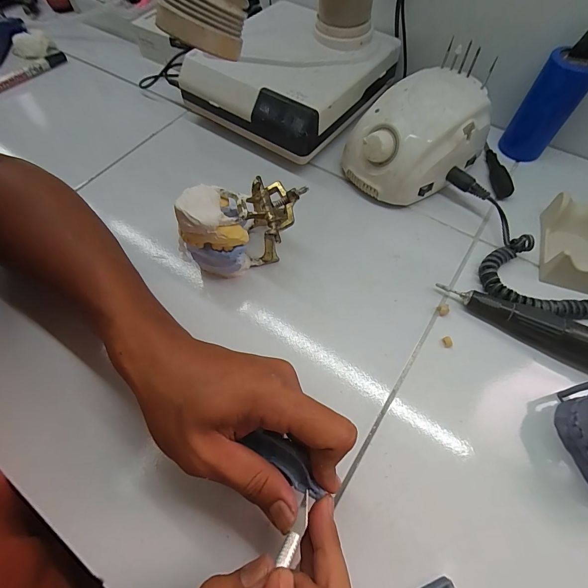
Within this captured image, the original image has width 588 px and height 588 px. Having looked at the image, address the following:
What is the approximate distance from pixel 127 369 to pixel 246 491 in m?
0.102

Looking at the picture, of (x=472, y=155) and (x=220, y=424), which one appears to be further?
(x=472, y=155)

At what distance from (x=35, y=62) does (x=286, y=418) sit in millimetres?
583

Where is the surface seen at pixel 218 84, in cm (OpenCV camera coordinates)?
(-8.4, -23.3, 36.6)

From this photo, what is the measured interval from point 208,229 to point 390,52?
32.9 centimetres

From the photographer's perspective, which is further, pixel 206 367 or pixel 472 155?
pixel 472 155

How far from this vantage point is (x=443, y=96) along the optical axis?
0.319 meters

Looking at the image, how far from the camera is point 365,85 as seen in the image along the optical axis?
383 millimetres

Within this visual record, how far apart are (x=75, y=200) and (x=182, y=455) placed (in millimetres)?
228

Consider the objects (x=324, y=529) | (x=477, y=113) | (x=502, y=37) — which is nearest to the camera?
(x=324, y=529)

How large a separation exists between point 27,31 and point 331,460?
27.19 inches

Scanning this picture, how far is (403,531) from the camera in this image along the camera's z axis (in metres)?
0.222

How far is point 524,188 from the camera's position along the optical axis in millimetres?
381

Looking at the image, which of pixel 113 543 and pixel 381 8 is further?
pixel 381 8

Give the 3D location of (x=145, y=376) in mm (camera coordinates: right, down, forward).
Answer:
(-89, 49, 198)

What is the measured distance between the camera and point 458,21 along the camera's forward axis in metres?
0.422

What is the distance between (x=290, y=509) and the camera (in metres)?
0.188

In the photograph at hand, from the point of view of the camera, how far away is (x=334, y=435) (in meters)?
0.185

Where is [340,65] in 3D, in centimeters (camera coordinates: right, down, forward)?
(5.3, -26.0, 37.6)

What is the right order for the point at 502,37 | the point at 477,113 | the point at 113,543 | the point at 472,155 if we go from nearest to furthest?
the point at 113,543, the point at 477,113, the point at 472,155, the point at 502,37

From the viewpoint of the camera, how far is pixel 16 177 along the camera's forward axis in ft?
0.875

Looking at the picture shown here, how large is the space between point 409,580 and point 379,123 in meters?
0.370

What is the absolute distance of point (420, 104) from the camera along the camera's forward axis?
1.045ft
